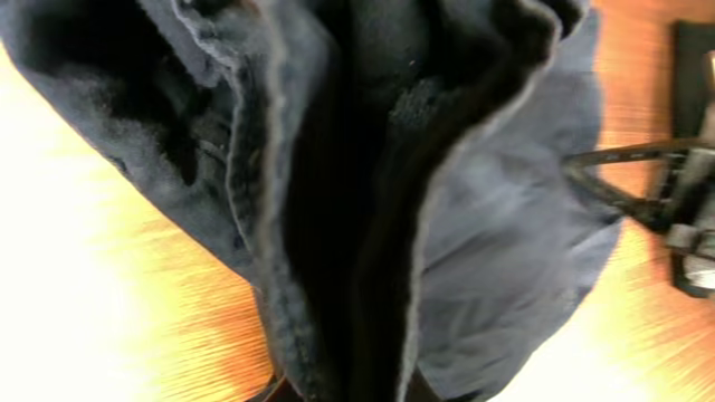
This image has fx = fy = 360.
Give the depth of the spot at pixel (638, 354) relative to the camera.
About 39.0 centimetres.
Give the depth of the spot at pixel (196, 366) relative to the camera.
About 19.5 centimetres.
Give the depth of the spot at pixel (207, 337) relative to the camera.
About 19.7 centimetres.
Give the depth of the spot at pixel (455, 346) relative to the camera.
About 26.4 centimetres.
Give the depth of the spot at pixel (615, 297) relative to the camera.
About 36.8 centimetres.
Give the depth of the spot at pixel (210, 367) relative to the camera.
About 19.8 centimetres.
